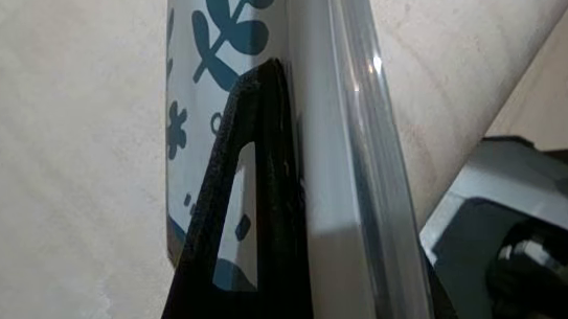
The surface at (31,189) nearer to the lens than the surface at (455,225)?
Answer:
yes
The surface at (28,28) nearer to the lens than the surface at (546,89)?
Answer:
yes
The surface at (92,82) nearer to the lens than the surface at (505,46)?
Answer:
yes
